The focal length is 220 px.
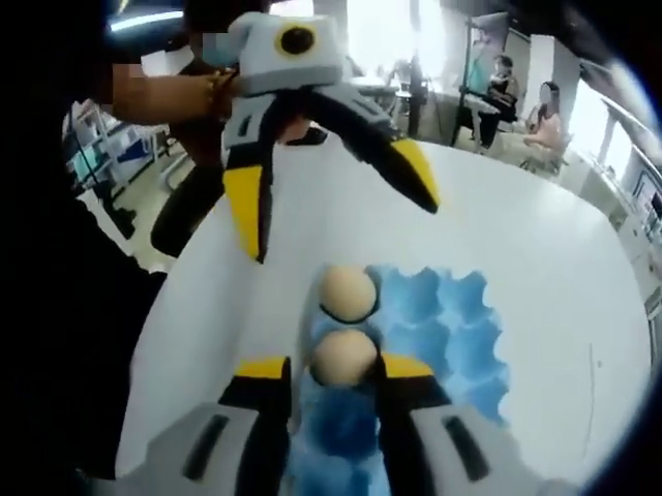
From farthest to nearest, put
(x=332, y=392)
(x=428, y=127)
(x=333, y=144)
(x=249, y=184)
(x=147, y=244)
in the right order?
(x=428, y=127) → (x=147, y=244) → (x=333, y=144) → (x=332, y=392) → (x=249, y=184)

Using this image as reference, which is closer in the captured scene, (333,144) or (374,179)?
(374,179)

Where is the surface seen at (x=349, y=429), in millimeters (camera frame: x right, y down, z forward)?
(9, 105, 99)

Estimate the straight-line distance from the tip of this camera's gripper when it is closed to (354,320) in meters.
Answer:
0.02

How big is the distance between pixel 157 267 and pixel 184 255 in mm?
43

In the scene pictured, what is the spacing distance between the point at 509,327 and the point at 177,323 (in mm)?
331

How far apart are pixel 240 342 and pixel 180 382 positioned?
0.08 meters

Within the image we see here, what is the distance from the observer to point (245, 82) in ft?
0.36

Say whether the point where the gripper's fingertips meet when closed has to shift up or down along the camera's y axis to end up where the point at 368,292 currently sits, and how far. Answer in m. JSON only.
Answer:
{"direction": "up", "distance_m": 0.029}

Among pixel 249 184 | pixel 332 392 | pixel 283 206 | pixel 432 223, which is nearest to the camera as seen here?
pixel 249 184

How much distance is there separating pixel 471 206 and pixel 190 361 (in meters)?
0.39

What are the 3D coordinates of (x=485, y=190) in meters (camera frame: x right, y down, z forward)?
(0.258, -0.109, 0.294)

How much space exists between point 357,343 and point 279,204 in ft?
0.72

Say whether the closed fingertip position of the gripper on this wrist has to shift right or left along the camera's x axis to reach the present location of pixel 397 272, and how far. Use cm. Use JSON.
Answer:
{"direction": "right", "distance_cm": 4.0}

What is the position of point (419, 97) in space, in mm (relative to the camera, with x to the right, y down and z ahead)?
(246, -454, 471)

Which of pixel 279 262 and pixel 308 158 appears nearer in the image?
pixel 279 262

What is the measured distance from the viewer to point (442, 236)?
0.753 ft

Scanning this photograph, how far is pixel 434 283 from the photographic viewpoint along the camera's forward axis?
0.16 meters

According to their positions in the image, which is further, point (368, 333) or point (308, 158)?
point (308, 158)

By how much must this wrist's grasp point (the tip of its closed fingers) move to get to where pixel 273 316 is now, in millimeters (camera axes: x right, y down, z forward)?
(-64, -1, 51)

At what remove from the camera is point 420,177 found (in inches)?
4.08

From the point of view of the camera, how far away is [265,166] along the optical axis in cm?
9.7

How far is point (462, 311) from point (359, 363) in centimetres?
10.0

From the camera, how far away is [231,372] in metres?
0.14

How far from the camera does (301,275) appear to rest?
8.08 inches

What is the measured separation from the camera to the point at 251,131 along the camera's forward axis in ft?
0.34

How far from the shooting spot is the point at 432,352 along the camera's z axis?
126 mm
